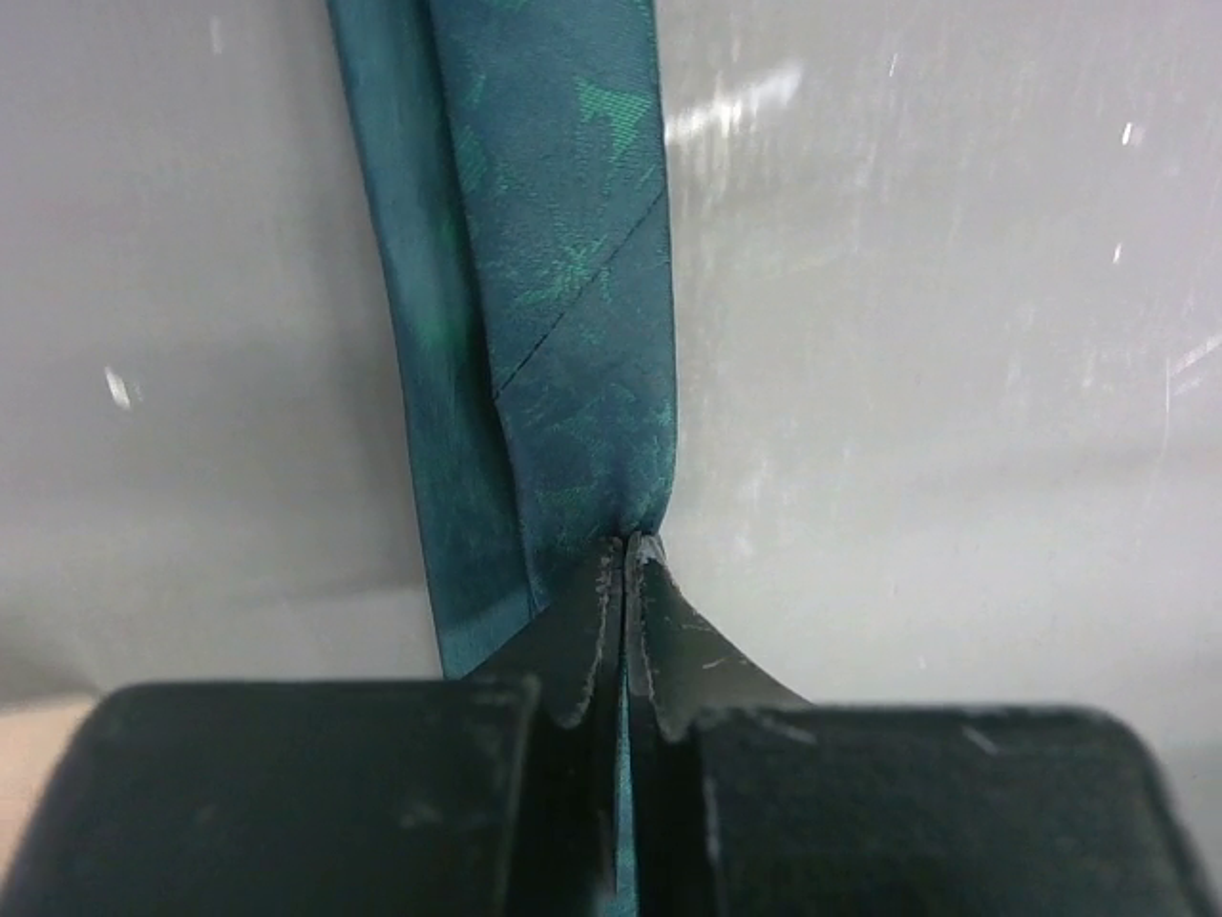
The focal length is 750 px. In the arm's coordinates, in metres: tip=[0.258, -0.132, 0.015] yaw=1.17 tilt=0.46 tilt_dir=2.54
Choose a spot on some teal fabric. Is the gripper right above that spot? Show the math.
Teal fabric: at (506, 115)
Where the gripper would land: (623, 541)
Offset right in the image ≈ -0.018 m
Offset up in the image ≈ 0.080 m
Image right, in the arm's axes = (cos(yaw), sin(yaw)) = (cos(1.17), sin(1.17)) = (0.390, 0.921)
Image up, in the arm's axes = (-sin(yaw), cos(yaw)) = (-0.921, 0.390)
Move = offset right · image right + offset up · image up = -0.018 · (0.390, 0.921) + 0.080 · (-0.921, 0.390) = (-0.081, 0.015) m
New position = tip + move = (0.258, -0.132) + (-0.081, 0.015) = (0.177, -0.117) m
Distance to move = √((-0.081)² + 0.015²) = 0.082 m
Lined up (within 0.02 m)? 0.082 ≥ 0.02, so no
